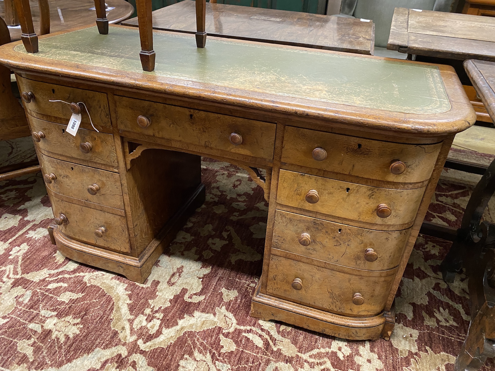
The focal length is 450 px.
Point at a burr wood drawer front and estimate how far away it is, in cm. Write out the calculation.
Position in the image: (196, 127)
Endpoints: (118, 112), (273, 143)
Apparent size = √((273 − 118)² + (143 − 112)²) = 158 px
True size ≈ 44.6 cm
Distance from the camera = focal length × true size ÷ apparent size = 450 × 44.6 ÷ 158 = 127.0 cm
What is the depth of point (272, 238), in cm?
137.3
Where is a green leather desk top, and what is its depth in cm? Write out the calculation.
Position in the image: (261, 68)
Endpoints: (21, 44), (445, 95)
Apparent size = √((445 − 21)² + (95 − 44)²) = 427 px
True size ≈ 129.0 cm
Distance from the camera = focal length × true size ÷ apparent size = 450 × 129.0 ÷ 427 = 135.9 cm
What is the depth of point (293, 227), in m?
1.33
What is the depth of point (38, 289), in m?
1.59
